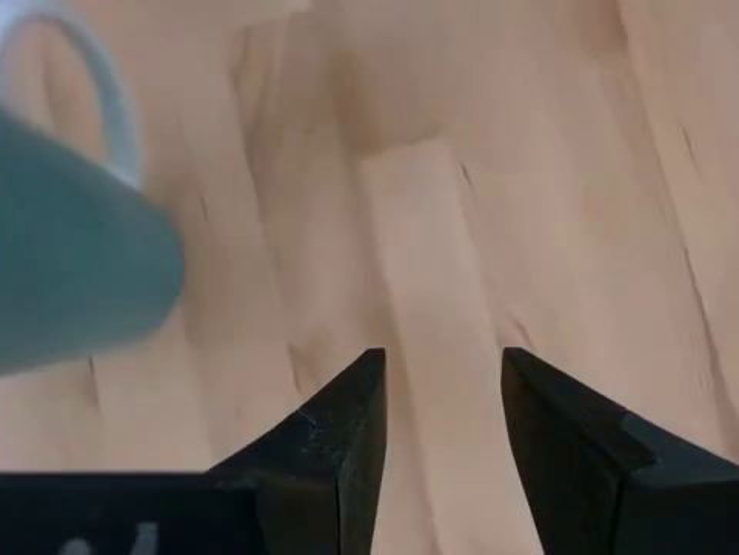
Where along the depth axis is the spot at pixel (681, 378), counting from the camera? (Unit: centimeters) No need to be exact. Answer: Close to 21cm.
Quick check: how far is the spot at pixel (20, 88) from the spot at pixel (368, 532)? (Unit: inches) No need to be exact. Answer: It comes to 11in.
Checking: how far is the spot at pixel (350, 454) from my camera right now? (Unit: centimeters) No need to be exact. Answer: 6cm.
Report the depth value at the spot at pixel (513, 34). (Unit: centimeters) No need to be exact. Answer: That's 23cm.
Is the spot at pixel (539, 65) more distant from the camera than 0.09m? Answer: Yep
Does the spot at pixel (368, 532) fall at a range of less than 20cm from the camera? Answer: Yep
